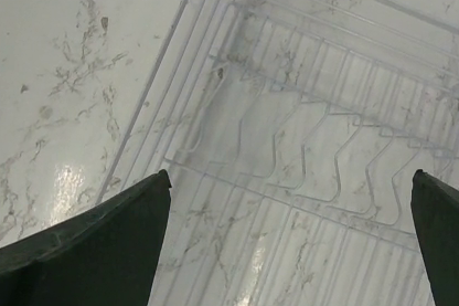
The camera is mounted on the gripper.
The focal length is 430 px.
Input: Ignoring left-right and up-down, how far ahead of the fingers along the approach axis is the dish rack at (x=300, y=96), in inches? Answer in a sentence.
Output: The dish rack lies ahead of the gripper tips, along the gripper axis, by 9.4 in.
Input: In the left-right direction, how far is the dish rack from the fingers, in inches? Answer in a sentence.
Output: Measured sideways from the fingers, the position of the dish rack is 0.4 in right.
